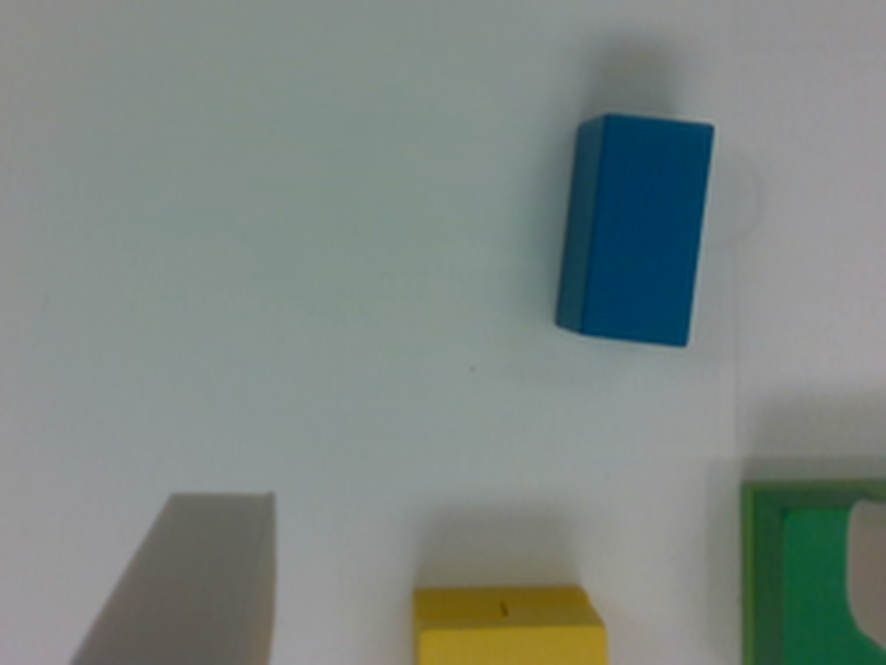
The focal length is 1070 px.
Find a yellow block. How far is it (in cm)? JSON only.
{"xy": [464, 624], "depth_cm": 29.2}
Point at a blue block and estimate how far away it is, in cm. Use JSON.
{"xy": [639, 183], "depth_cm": 28.9}
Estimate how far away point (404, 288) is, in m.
0.32
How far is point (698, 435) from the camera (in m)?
0.32
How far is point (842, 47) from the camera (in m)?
0.31
